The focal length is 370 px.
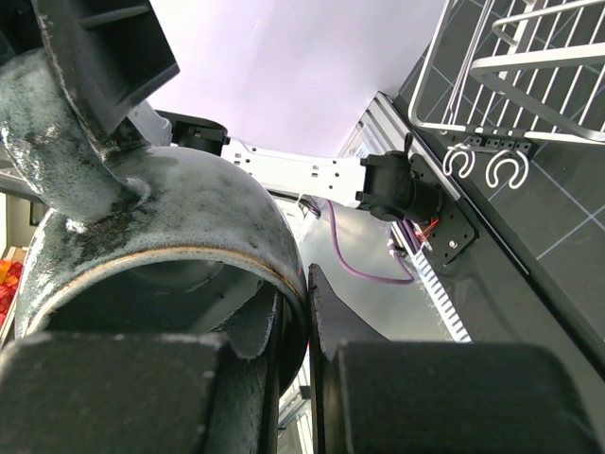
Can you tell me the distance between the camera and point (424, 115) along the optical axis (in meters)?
0.642

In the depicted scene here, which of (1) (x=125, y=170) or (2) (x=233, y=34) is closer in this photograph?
(1) (x=125, y=170)

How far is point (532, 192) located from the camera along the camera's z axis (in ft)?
1.467

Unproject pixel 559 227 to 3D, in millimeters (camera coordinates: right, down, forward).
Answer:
(288, 1, 413)

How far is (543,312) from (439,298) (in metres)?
0.147

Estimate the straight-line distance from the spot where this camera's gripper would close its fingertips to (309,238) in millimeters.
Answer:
767

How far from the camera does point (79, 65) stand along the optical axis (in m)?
0.084

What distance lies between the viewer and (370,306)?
2.194ft

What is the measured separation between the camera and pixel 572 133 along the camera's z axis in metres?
0.332

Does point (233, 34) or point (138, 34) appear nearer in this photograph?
point (138, 34)

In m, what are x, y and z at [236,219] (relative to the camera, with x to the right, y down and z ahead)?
(-0.019, -0.002, 0.106)

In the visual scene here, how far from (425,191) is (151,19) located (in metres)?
0.467

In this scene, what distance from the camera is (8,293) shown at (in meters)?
3.271

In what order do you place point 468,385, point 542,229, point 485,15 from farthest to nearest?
point 485,15, point 542,229, point 468,385

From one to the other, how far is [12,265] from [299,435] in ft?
12.554

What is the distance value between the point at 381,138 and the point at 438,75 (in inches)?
6.11

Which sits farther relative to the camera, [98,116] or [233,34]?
[233,34]

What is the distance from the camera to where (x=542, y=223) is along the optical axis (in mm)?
430

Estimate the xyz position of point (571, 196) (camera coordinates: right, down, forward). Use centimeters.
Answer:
(29.8, -3.4, 40.8)

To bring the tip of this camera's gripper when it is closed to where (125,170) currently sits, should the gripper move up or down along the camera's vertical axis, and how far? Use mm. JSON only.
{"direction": "up", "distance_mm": 35}

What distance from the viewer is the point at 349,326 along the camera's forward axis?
8.5 cm

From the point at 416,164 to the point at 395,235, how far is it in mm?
126

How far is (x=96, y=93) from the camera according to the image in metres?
0.089

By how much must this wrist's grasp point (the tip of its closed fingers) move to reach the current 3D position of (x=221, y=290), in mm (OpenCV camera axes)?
(-35, 11, 19)

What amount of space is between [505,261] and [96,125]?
1.584 feet

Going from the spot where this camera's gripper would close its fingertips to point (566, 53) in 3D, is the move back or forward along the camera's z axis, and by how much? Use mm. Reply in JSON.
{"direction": "forward", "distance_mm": 50}

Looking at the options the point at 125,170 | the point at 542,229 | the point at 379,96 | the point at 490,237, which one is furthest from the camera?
the point at 379,96
